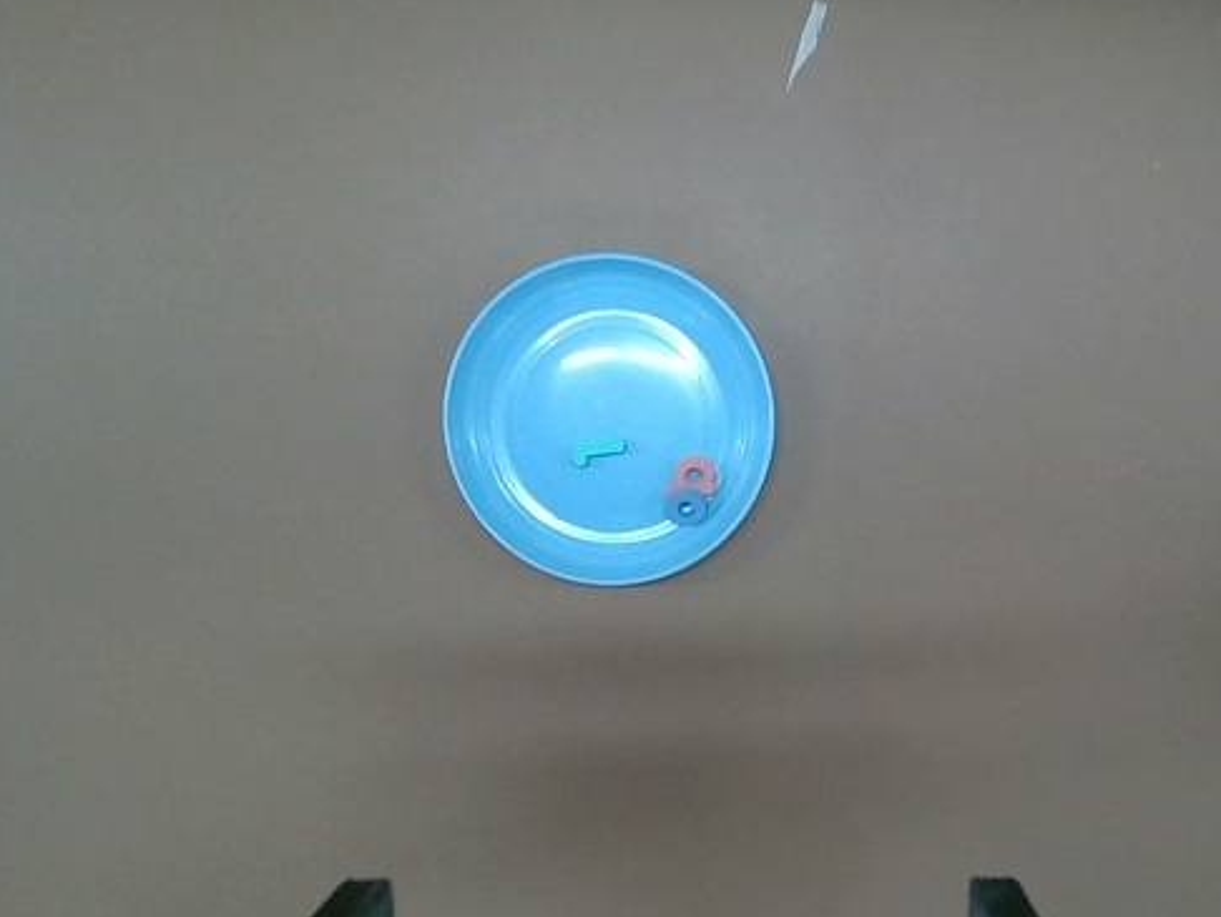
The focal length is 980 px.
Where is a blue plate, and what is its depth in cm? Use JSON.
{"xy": [541, 370], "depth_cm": 59.4}
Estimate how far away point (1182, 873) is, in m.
0.65
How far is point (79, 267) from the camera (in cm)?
58.2
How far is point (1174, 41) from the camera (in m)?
0.59
